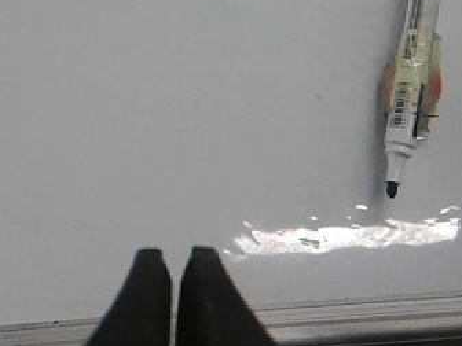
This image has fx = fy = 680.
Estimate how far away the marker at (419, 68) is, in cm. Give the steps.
Actual span ≈ 2.7 cm
Endpoints: (387, 67), (439, 69)
Span in pixels = √((439 - 387)² + (69 - 67)²) = 52 px
Depth = focal length · actual span / span in pixels = 680 · 2.7 / 52 = 35.3 cm
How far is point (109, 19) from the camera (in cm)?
37.6
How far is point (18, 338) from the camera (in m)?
0.33
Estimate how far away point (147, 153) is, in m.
0.35
